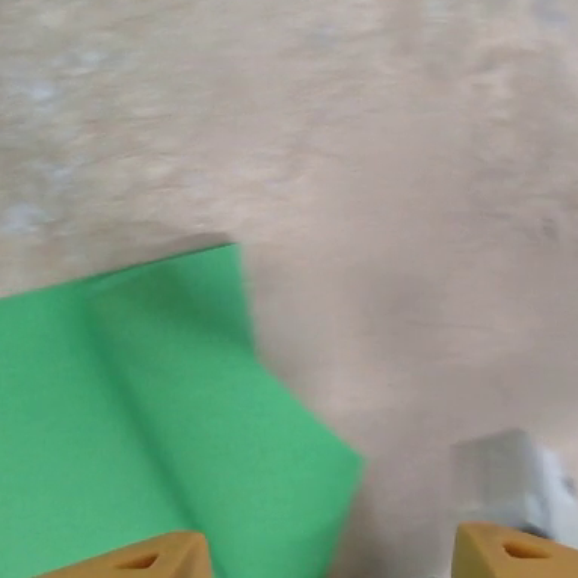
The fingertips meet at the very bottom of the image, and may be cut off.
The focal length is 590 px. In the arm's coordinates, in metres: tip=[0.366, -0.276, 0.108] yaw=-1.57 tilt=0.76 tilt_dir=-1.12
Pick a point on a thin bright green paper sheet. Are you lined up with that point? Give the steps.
Thin bright green paper sheet: at (73, 421)
Where the gripper would land, going straight down: (110, 420)
Offset right in the picture ≈ -0.010 m
Offset up in the picture ≈ 0.001 m
Picture right, in the arm's axes = (cos(yaw), sin(yaw)) = (cos(-1.57), sin(-1.57)) = (0.001, -1.000)
Picture up, in the arm's axes = (-sin(yaw), cos(yaw)) = (1.000, 0.001)
Move = offset right * picture right + offset up * picture up = -0.010 * (0.001, -1.000) + 0.001 * (1.000, 0.001) = (0.001, 0.010) m
Goal = tip + move = (0.366, -0.276) + (0.001, 0.010) = (0.367, -0.266) m
Distance to move = sqrt(0.001^2 + 0.010^2) = 0.010 m
Lined up (within 0.02 m)? 0.010 < 0.02, so yes
